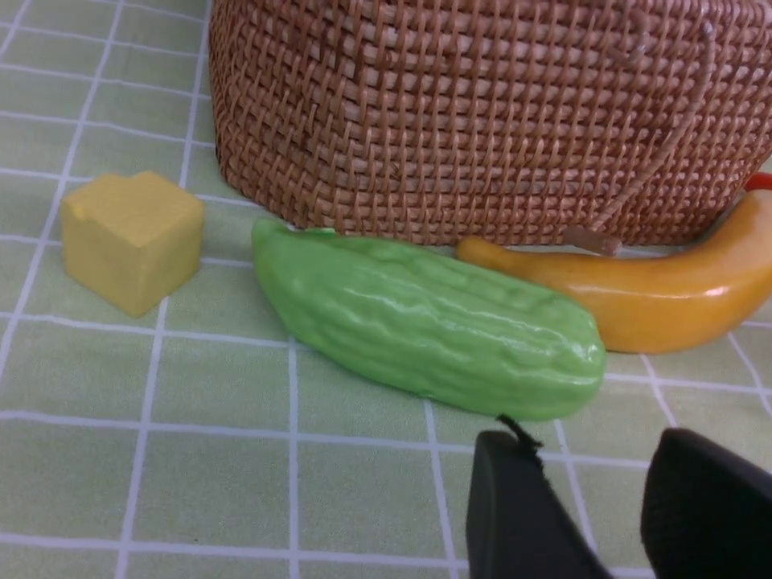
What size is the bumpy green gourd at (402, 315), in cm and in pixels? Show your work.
True size ≈ 12.3 cm
Endpoints: (255, 268), (602, 380)
Size in the image = √((602 - 255)² + (380 - 268)²) = 365 px
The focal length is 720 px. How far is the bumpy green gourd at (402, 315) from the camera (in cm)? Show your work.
Depth = focal length · true size / size in the image = 720 · 12.3 / 365 = 24.3 cm
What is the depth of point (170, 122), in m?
0.341
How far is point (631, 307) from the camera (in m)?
0.267
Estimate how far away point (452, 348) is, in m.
0.233
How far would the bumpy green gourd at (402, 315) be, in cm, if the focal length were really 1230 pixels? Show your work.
Depth = focal length · true size / size in the image = 1230 · 12.3 / 365 = 41.4 cm
